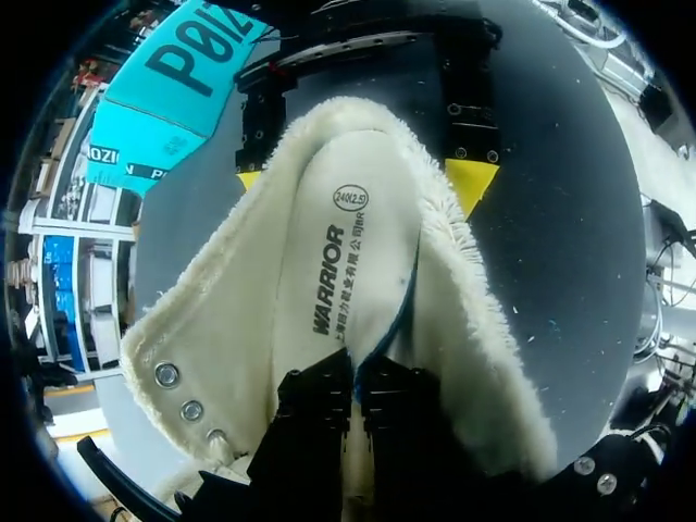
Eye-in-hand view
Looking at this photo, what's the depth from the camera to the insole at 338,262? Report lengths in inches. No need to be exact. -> Approximately 4 in
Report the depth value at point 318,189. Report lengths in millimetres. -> Approximately 101 mm
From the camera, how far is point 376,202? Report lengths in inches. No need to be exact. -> Approximately 4 in
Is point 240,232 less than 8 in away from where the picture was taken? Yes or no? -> Yes
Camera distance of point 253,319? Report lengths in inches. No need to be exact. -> Approximately 4 in
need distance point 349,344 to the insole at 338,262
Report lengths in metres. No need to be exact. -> Approximately 0.04 m
